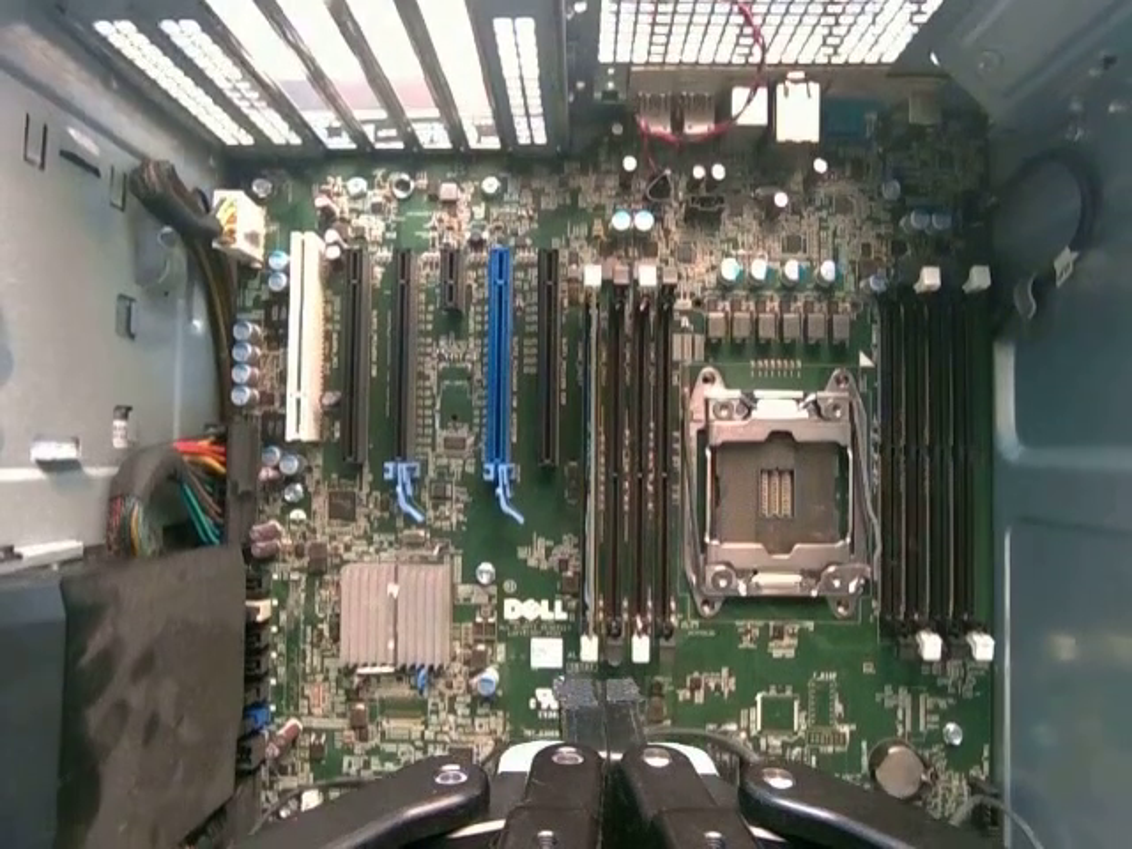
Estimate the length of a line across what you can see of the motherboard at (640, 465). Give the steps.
Real size: about 30.4 cm
Endpoints: (260, 474), (985, 457)
Size in pixels = sqrt((985 - 260)^2 + (474 - 457)^2) = 725 px
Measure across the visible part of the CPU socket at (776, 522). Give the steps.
Real size: about 8.5 cm
Endpoints: (776, 391), (776, 595)
Size in pixels = 595 - 391 = 204 px
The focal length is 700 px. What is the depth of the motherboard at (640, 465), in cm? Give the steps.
Depth = focal length * real size / size in pixels = 700 * 30.4 / 725 = 29.4 cm
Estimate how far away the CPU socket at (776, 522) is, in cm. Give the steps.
Depth = focal length * real size / size in pixels = 700 * 8.5 / 204 = 29.2 cm
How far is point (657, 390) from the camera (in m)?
0.29
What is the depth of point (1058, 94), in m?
0.23
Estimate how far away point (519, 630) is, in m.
0.29
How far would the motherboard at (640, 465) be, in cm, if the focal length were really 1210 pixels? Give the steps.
Depth = focal length * real size / size in pixels = 1210 * 30.4 / 725 = 50.7 cm
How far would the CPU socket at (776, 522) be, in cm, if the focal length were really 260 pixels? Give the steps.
Depth = focal length * real size / size in pixels = 260 * 8.5 / 204 = 10.8 cm
